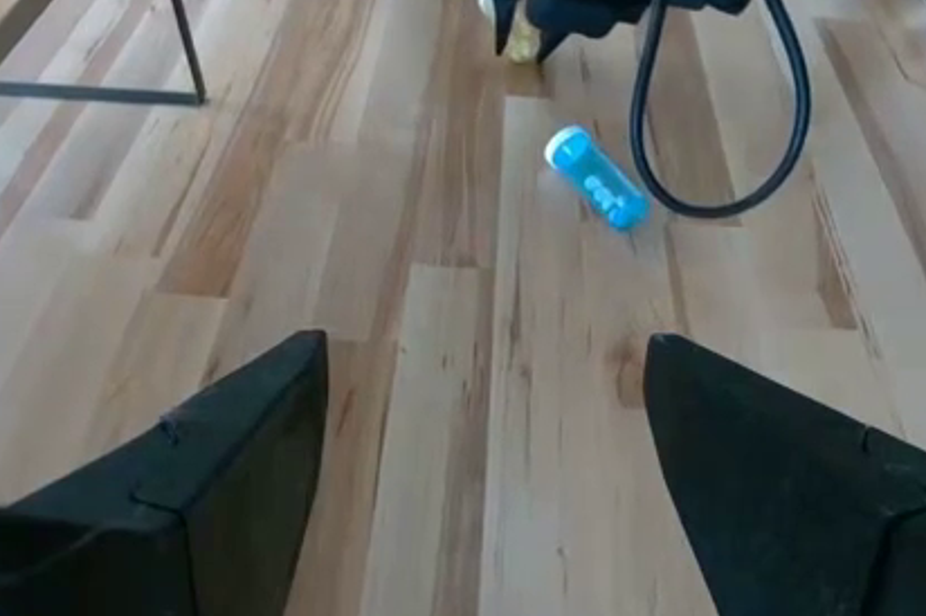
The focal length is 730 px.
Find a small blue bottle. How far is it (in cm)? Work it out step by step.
Location: (576, 158)
Edge pixels: (555, 134), (639, 222)
Size in the image = √((639 − 555)² + (222 − 134)²) = 122 px
Physical size ≈ 6.8 cm
Depth = focal length × physical size / size in the image = 730 × 6.8 / 122 = 40.7 cm
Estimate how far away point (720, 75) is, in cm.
48.9
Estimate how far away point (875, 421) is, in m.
0.32
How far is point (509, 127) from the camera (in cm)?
45.4
